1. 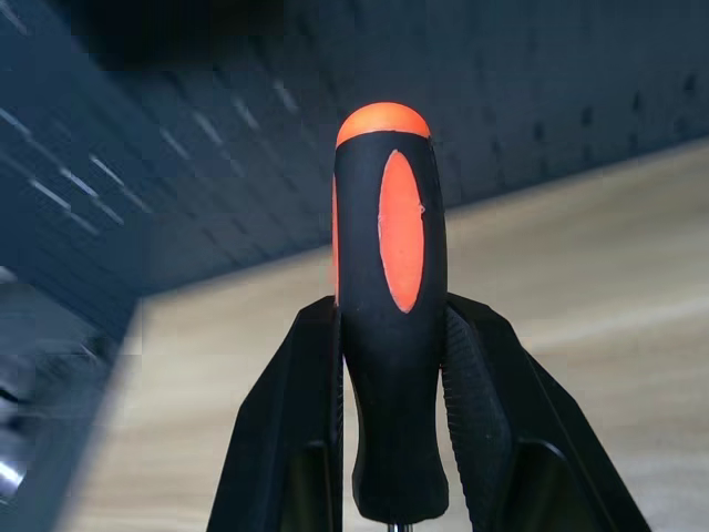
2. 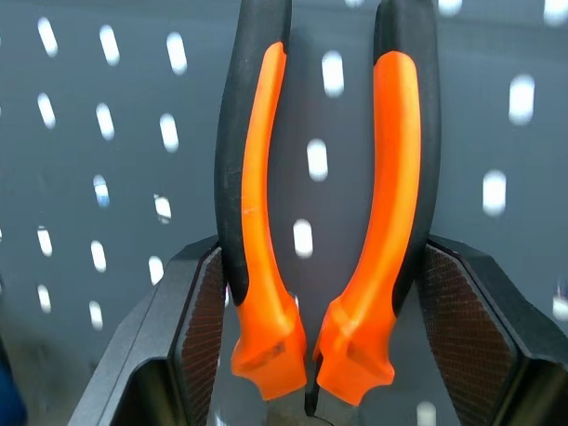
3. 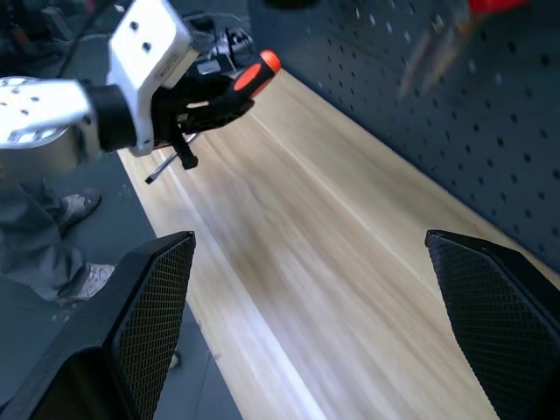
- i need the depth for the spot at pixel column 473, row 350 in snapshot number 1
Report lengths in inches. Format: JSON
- {"answer_in": 2.9}
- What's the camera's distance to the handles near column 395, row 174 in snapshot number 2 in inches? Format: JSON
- {"answer_in": 3.2}
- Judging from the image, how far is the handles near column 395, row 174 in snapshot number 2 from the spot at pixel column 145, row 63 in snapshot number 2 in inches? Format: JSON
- {"answer_in": 3.0}
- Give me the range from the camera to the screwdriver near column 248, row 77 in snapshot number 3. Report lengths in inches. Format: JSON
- {"answer_in": 11.7}
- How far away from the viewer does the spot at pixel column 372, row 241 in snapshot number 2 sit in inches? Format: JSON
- {"answer_in": 3.4}
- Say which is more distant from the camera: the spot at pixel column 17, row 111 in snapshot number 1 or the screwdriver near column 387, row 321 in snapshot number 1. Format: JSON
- {"answer": "spot at pixel column 17, row 111 in snapshot number 1"}
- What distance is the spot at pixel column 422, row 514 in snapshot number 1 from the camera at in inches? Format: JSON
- {"answer_in": 3.4}
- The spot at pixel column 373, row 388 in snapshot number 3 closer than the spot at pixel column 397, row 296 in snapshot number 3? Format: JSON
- {"answer": true}
